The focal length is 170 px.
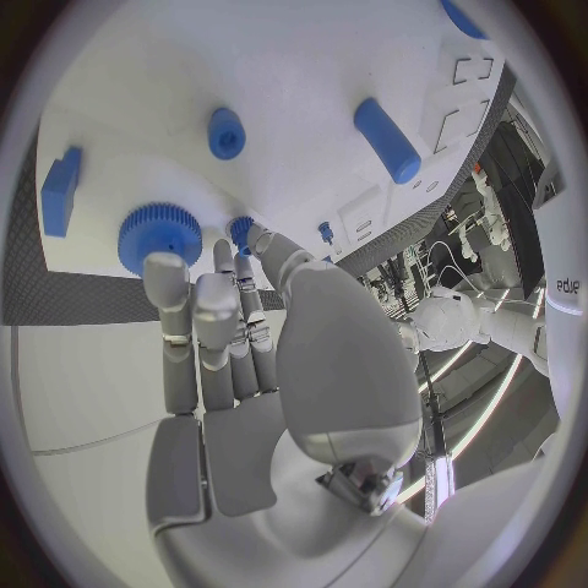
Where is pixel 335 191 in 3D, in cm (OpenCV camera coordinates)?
(4.2, -7.6, 14.0)

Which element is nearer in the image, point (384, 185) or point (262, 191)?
point (262, 191)

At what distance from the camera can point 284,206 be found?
0.120m

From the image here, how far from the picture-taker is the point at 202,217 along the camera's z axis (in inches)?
4.05

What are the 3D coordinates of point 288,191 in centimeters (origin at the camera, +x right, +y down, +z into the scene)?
(-0.1, -5.8, 10.8)

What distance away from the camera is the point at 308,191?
11.5cm

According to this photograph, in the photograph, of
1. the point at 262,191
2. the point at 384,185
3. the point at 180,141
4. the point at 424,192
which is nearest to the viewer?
the point at 180,141

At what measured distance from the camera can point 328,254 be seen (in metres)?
0.277

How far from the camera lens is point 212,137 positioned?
0.043 meters

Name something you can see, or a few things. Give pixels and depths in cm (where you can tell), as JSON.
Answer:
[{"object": "short blue cylinder", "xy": [226, 131], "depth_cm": 4.2}, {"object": "blue block", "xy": [59, 190]}, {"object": "blue gear", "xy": [159, 233], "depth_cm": 8.1}]

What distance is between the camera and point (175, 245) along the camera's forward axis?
0.091 meters

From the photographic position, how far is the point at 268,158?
0.079 meters

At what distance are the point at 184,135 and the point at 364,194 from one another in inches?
6.57

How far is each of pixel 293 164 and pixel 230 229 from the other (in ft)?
0.213

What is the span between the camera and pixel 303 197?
119 mm

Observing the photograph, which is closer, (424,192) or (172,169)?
(172,169)

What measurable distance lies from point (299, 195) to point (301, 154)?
0.032m

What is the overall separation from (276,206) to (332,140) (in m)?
0.055
